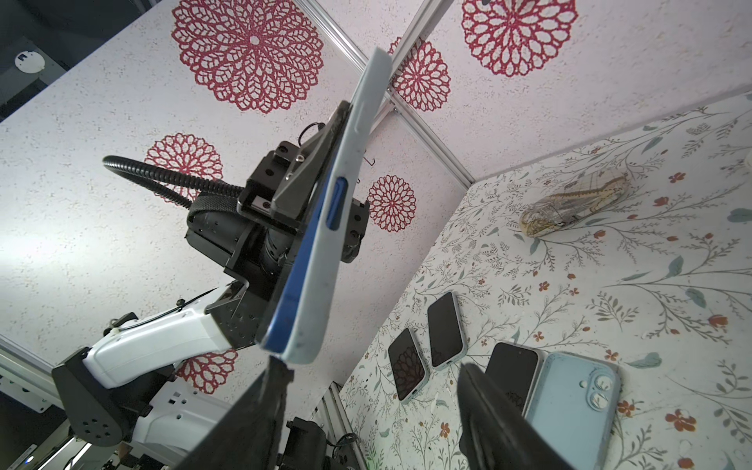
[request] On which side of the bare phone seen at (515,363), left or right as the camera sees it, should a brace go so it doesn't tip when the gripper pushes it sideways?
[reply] right
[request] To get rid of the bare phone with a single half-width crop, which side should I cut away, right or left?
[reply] right
